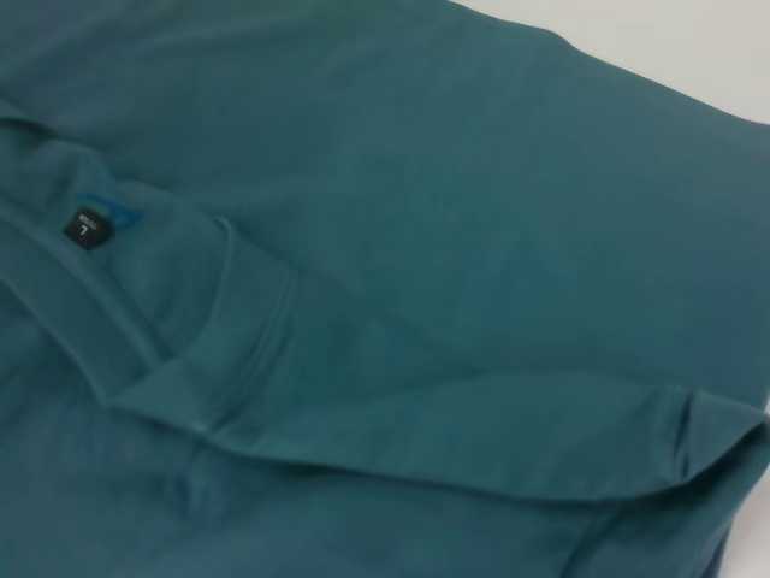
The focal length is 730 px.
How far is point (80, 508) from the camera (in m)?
0.240
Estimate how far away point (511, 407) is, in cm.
27.2
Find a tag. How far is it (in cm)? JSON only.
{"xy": [89, 229], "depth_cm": 30.0}
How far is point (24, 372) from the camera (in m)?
0.270
